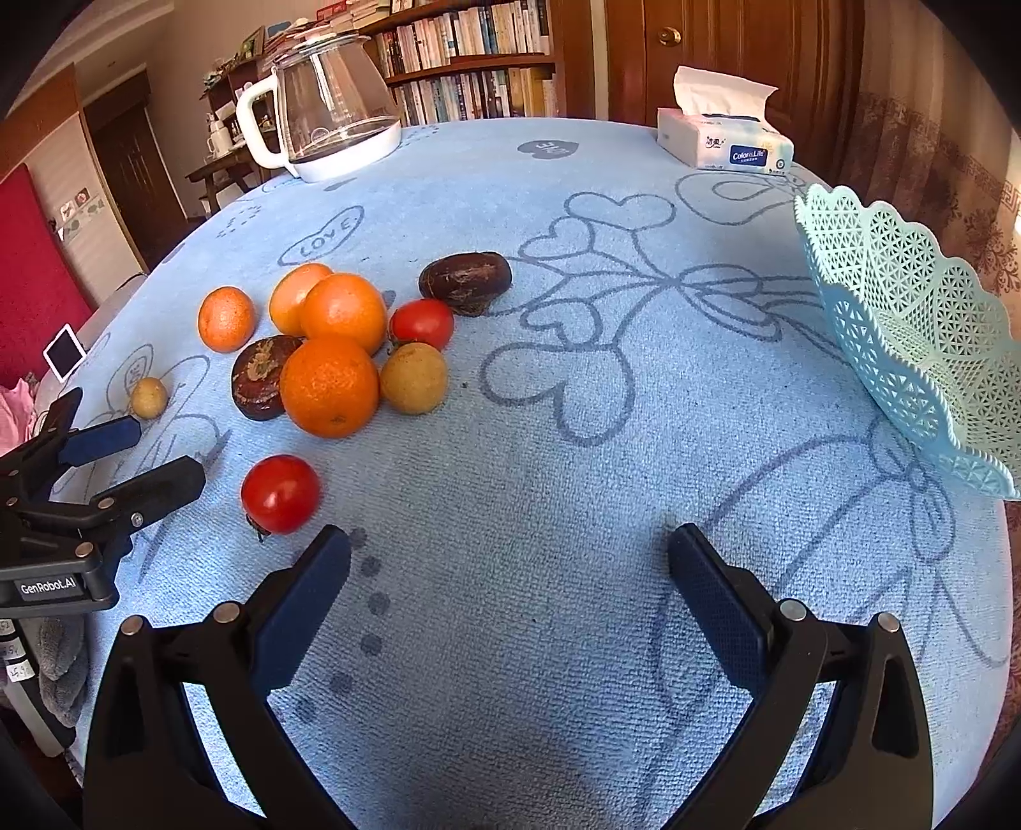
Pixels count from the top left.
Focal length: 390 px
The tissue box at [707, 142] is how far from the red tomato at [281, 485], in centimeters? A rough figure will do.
41 centimeters
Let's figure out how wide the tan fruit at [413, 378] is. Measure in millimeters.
24 millimeters
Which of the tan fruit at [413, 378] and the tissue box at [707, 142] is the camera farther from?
The tissue box
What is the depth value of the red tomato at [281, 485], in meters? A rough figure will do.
0.11 meters
